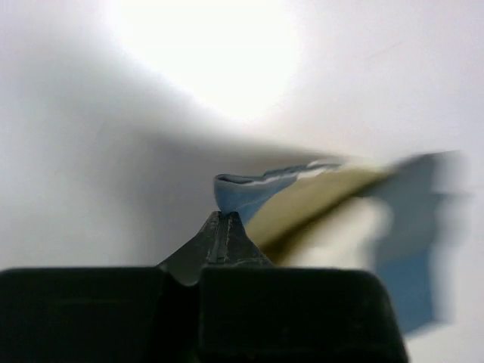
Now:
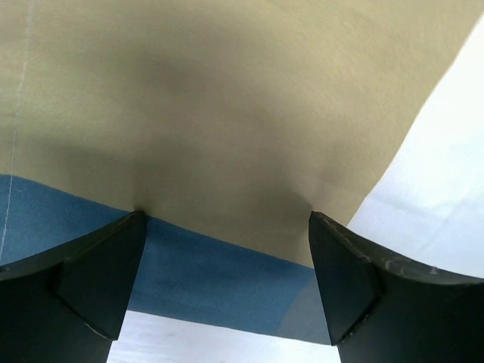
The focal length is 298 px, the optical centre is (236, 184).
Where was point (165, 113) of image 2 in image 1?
[163, 140]
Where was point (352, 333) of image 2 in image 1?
on the gripper
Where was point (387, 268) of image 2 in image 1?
on the gripper
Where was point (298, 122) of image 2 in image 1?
[224, 153]
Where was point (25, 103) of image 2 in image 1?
[98, 124]
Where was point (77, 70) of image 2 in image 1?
[127, 114]
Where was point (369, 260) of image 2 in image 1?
on the gripper
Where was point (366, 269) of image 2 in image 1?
on the gripper
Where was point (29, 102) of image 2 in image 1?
[100, 124]
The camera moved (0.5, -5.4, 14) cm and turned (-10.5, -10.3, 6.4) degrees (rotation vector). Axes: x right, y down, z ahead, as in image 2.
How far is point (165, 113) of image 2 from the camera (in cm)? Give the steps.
Match in image 1: (163, 140)
Lens distortion: small
Without the rotation = (163, 140) rotated by (10.5, 10.3, -6.4) degrees = (209, 90)
Shift in x = 209 - 165 = 44 px
Pixels from centre = 209 - 236 = -27 px
Depth = (focal length * move right - pixels from centre * move ahead) / shift = (298 * 0.5 - (-27) * 14) / 44 = (149 - (-378)) / 44 = 527 / 44 = 12.0 cm
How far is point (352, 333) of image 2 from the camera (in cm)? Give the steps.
Match in image 1: it moves with the camera, so can't triangulate
Estimated depth ≈ 9.2 cm
